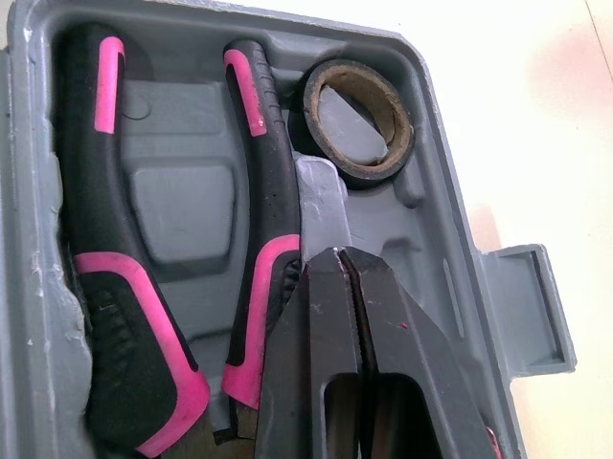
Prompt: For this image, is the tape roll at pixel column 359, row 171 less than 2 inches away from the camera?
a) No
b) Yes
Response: a

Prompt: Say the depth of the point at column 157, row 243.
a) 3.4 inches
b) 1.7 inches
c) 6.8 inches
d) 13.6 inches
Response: a

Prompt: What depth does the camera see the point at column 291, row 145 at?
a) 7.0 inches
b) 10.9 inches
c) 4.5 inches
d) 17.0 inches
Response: c

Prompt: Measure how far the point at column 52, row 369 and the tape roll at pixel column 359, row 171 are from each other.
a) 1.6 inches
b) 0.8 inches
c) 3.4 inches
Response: c

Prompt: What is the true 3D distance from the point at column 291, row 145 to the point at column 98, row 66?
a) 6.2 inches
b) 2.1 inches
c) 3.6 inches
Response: b

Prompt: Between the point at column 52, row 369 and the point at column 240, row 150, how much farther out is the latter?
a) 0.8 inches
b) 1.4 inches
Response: b

